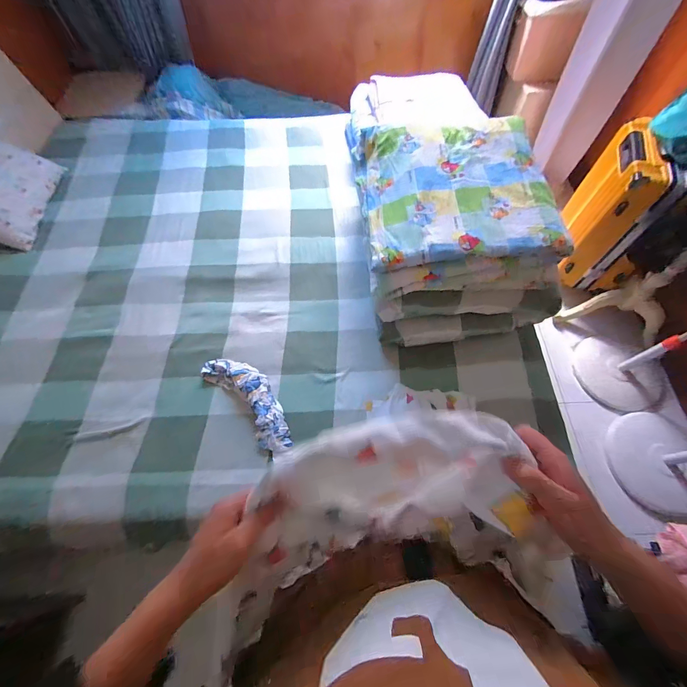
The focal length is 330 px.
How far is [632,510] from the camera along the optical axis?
1215 millimetres

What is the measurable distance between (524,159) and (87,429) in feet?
4.91

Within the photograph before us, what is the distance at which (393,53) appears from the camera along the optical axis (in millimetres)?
1719

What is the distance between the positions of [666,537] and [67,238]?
2402 mm

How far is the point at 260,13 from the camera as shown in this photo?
5.471 feet

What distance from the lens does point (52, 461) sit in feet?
3.05

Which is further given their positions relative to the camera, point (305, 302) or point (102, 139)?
point (102, 139)

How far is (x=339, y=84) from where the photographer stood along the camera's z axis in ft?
6.19

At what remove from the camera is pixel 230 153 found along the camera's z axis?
4.936ft

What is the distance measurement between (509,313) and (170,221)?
1287mm

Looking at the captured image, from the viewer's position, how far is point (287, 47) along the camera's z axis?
5.842 feet

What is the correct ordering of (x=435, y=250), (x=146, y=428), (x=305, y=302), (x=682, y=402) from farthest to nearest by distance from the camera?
(x=682, y=402)
(x=305, y=302)
(x=146, y=428)
(x=435, y=250)

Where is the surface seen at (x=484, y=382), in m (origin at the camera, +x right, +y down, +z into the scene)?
(0.414, 0.115, 0.969)

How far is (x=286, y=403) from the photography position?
3.223 feet

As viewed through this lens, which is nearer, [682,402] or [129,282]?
[129,282]

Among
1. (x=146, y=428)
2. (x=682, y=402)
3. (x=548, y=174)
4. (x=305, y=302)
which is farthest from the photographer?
(x=548, y=174)

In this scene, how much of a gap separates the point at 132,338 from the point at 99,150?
1024 mm

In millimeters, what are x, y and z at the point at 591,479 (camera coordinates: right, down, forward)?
(1019, 560, 1357)

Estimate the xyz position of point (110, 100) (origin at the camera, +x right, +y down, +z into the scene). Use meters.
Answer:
(-1.113, -1.158, 1.575)

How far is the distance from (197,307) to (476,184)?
970 millimetres

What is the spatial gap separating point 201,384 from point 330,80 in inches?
73.72

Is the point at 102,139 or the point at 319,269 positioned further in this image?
the point at 102,139

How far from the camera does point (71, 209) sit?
131.1cm
